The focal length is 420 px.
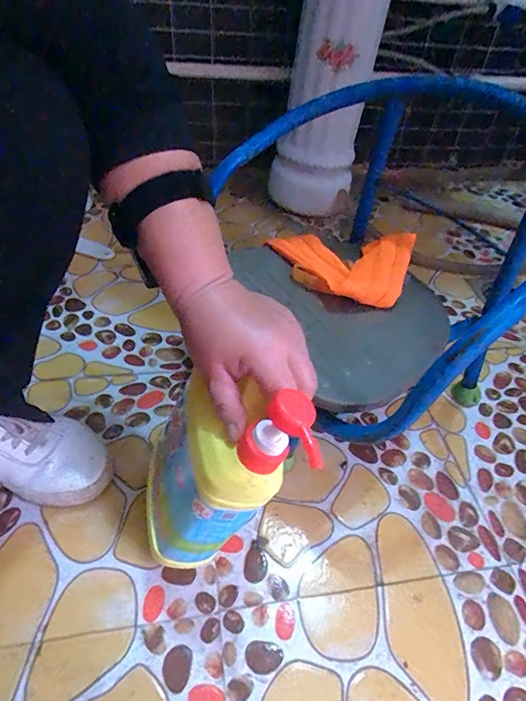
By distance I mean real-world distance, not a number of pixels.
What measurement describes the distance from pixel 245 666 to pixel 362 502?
19.5 cm

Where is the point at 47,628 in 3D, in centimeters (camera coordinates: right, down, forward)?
(-18.9, 24.4, 36.5)

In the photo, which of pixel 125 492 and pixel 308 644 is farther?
pixel 125 492

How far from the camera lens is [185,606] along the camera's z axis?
15.17 inches

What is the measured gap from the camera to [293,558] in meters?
0.422

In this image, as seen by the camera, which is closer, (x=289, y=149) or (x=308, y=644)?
(x=308, y=644)

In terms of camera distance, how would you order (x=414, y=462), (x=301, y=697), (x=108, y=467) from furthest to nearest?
(x=414, y=462)
(x=108, y=467)
(x=301, y=697)

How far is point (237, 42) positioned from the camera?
788 millimetres

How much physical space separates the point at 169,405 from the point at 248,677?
0.978ft

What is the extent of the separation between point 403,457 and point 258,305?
31.4 centimetres

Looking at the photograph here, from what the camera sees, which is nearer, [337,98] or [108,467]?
[108,467]

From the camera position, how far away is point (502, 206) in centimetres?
102.2

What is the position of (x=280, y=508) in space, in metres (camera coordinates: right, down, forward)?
(0.019, 0.174, 0.457)

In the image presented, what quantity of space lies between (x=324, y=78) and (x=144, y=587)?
31.79 inches

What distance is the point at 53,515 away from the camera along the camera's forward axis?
433 millimetres

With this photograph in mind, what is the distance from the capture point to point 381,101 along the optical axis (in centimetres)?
92.3

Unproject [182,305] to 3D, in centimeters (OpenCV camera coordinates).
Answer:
(-5.9, -3.3, 30.6)

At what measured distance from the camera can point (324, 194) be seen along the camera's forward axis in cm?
86.3

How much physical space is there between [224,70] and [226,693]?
0.980 m

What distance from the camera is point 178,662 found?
0.356 metres

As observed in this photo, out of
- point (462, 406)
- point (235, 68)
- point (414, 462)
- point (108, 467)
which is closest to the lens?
point (108, 467)

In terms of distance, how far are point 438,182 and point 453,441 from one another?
874 mm

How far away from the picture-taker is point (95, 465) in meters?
0.441
